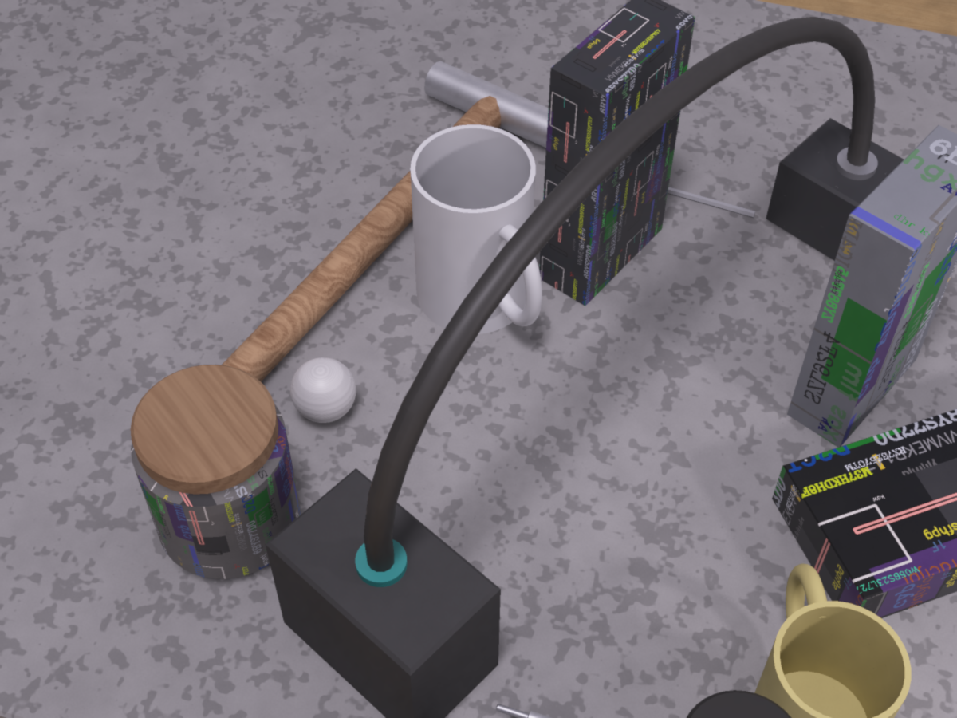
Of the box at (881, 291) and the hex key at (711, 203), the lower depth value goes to the box.
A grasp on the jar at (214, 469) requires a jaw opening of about 8.0cm.
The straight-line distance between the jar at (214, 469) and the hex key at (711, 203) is 42.6cm.
